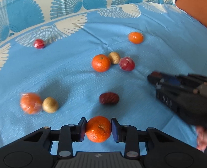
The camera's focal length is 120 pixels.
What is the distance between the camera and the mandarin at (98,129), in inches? roughly 4.8 in
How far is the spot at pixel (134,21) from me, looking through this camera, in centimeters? roughly 38.2 cm
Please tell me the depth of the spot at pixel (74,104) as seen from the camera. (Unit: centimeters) roughly 18.6 cm
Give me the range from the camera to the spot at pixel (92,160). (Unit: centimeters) roughly 5.2 cm
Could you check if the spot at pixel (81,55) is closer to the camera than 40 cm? yes
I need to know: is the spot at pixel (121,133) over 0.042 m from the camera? yes
